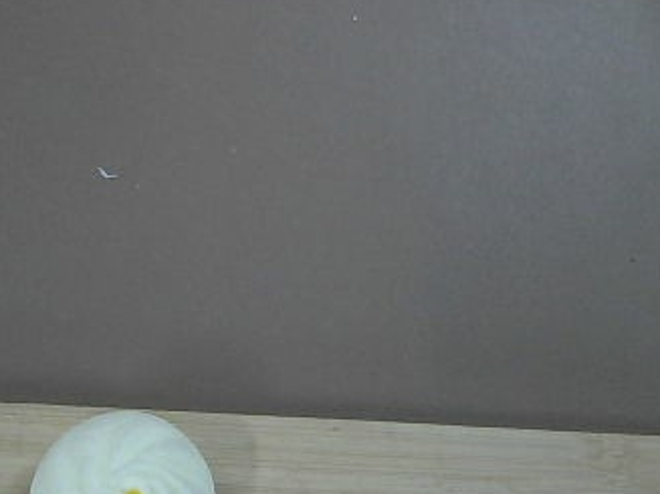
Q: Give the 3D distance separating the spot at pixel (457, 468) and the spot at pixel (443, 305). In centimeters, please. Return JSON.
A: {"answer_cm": 7}
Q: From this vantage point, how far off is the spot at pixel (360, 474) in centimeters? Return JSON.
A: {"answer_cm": 33}
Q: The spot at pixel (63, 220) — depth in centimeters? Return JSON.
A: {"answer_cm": 35}
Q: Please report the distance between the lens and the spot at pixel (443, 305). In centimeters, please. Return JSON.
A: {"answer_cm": 38}
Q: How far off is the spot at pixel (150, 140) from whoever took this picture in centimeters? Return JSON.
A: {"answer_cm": 37}
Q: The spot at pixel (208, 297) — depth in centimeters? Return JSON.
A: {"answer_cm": 36}
